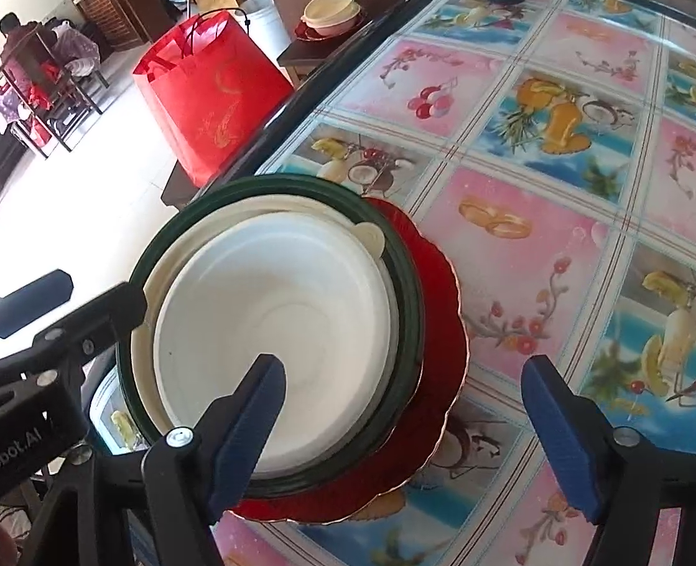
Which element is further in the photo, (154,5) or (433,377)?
(154,5)

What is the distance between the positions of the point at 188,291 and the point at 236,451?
13.8cm

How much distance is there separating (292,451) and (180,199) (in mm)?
744

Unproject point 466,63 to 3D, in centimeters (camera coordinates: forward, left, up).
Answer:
(31.4, -10.9, 21.2)

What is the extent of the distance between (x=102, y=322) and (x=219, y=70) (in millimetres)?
519

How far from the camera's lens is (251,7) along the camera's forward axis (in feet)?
4.75

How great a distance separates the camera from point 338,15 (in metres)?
0.79

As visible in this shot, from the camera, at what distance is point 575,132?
250 mm

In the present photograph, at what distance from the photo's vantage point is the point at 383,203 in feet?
0.69

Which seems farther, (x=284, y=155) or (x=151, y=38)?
(x=151, y=38)

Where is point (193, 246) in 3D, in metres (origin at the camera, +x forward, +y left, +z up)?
(0.205, 0.089, 0.019)

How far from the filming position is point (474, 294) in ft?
0.74

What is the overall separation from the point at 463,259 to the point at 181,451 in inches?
8.10

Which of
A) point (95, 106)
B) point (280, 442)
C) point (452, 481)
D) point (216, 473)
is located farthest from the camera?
point (95, 106)

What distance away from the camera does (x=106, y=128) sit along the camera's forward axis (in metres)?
2.08

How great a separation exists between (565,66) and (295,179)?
28.7cm

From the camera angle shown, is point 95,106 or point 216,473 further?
point 95,106

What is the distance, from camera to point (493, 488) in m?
0.18

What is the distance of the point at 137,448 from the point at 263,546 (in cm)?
12.1

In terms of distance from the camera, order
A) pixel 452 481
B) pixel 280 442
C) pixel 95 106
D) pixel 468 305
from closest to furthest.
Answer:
pixel 280 442 → pixel 452 481 → pixel 468 305 → pixel 95 106

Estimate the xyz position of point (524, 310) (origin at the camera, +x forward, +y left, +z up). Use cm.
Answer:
(21.2, -10.5, -1.8)

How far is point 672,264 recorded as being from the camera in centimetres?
18.7

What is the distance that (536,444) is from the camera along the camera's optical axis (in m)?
0.18
